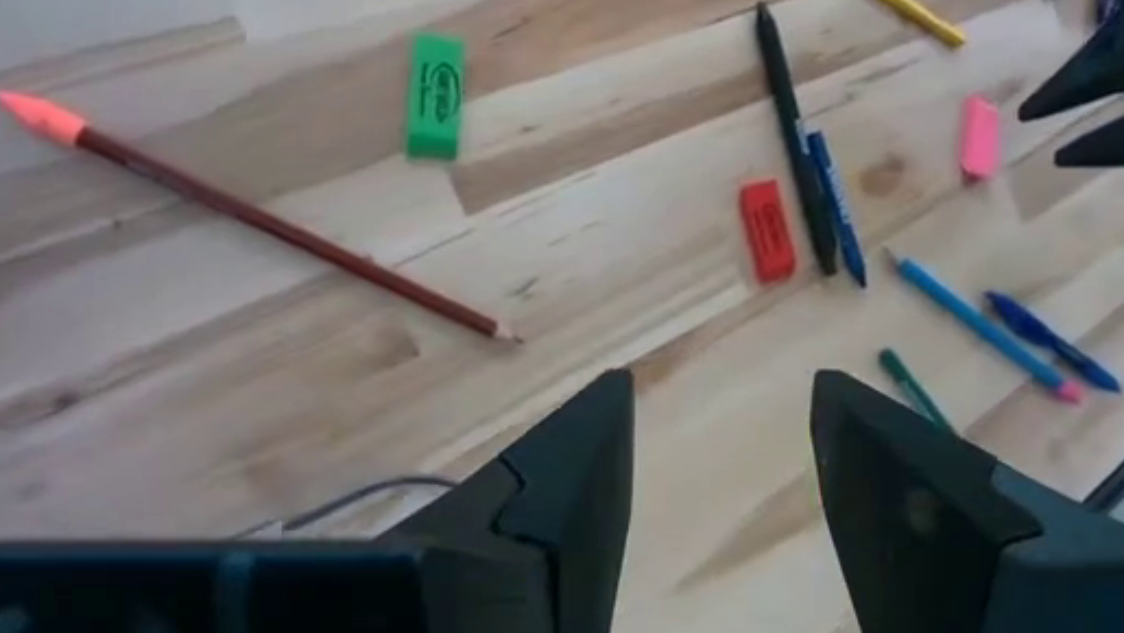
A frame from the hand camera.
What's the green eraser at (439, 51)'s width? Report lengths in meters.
About 0.020 meters across.

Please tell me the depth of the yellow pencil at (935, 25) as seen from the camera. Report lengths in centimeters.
Approximately 41.4 centimeters.

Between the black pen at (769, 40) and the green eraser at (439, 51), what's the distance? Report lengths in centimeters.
I'd say 16.4 centimeters.

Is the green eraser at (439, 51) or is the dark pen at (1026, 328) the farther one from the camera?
The dark pen is more distant.

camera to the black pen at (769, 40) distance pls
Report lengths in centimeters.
The depth is 36.0 centimeters.

